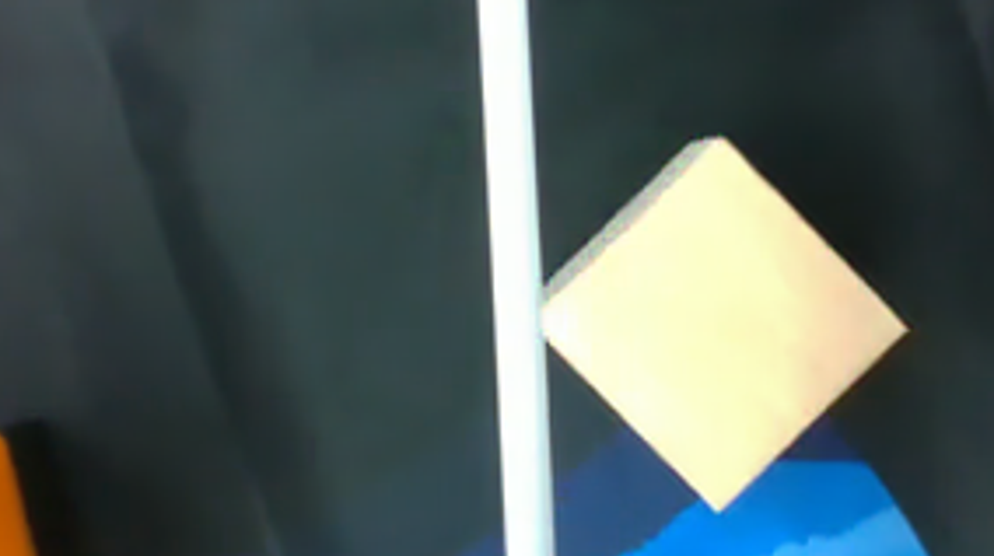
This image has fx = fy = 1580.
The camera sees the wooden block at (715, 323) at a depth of 34.6 centimetres.
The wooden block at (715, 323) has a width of 6.3 centimetres.
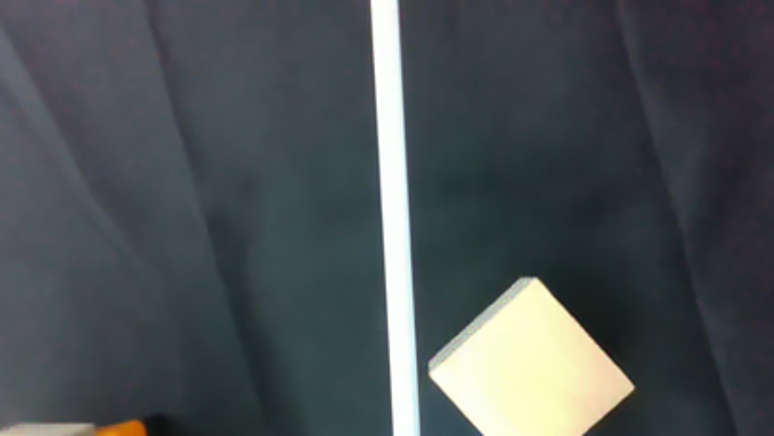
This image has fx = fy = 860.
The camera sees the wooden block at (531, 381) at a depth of 34.4 centimetres.
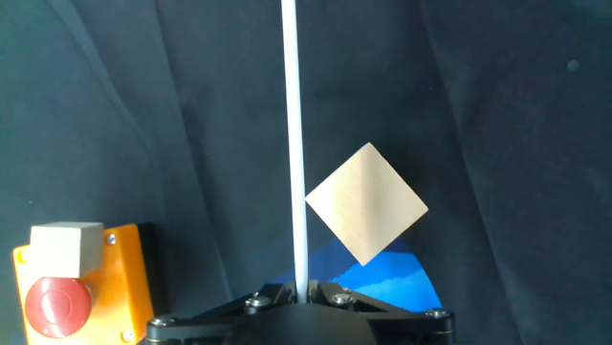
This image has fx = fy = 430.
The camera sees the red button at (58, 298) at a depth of 26.2 centimetres.
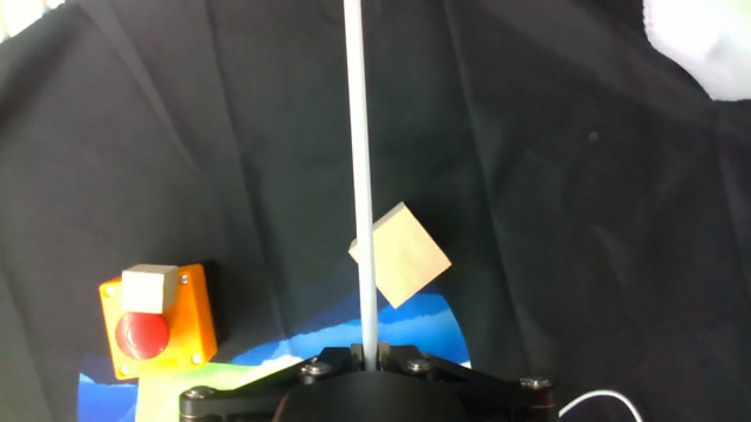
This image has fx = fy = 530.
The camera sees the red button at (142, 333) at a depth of 39.4 centimetres.
